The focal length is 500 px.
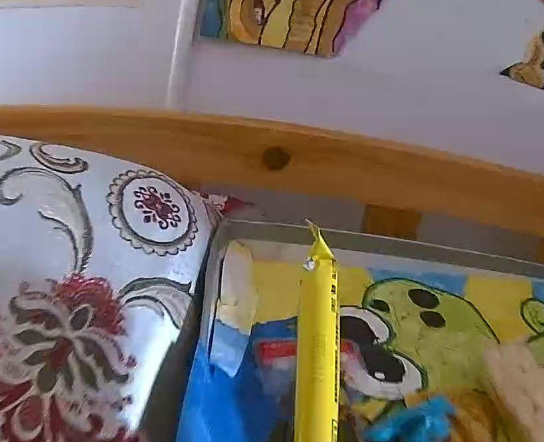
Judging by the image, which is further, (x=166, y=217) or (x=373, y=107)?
(x=373, y=107)

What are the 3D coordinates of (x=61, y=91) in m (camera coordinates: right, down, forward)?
(-0.196, -0.127, 0.424)

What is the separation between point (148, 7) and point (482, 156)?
34.9 centimetres

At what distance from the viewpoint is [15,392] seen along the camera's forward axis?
0.618ft

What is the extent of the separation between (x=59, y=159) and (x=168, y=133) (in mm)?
109

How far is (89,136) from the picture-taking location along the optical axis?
371 mm

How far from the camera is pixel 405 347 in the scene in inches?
12.53

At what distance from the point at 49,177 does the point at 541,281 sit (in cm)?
40.6

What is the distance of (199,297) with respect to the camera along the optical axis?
0.293 meters

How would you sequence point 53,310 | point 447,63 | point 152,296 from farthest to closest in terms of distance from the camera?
point 447,63 → point 152,296 → point 53,310

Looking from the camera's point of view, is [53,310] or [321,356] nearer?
[321,356]

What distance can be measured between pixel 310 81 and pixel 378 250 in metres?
0.168

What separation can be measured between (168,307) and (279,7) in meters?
0.292

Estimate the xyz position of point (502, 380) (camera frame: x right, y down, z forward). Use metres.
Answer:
(0.138, 0.092, 0.263)

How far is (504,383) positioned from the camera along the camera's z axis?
260mm

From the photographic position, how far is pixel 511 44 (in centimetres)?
43.6

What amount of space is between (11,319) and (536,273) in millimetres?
412

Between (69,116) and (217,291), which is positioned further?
(69,116)

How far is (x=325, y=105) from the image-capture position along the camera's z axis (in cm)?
44.8

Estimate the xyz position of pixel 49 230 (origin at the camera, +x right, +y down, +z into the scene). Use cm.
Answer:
(-11.8, 0.1, 24.6)

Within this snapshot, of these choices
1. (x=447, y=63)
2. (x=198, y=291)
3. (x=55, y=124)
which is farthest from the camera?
(x=447, y=63)

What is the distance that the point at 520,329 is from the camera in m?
0.355

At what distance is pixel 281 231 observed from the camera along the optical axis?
373mm
